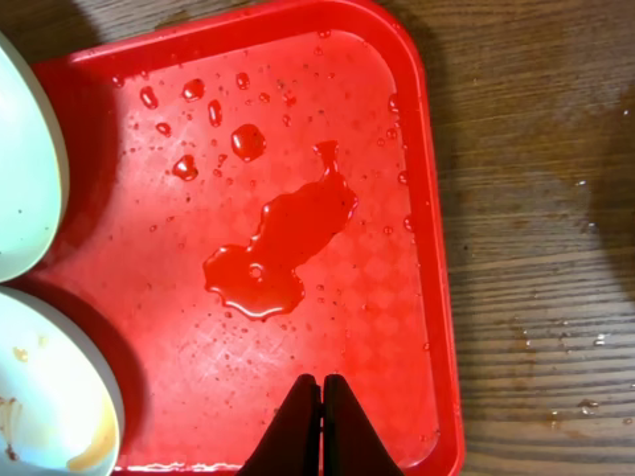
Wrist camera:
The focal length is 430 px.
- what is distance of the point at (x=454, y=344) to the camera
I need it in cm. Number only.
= 23.4
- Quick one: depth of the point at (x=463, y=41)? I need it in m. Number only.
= 0.201
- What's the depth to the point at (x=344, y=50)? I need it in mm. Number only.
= 210
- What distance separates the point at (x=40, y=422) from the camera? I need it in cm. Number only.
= 32.6
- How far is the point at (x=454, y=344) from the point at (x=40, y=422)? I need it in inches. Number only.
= 12.3
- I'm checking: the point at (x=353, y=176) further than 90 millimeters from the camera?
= yes
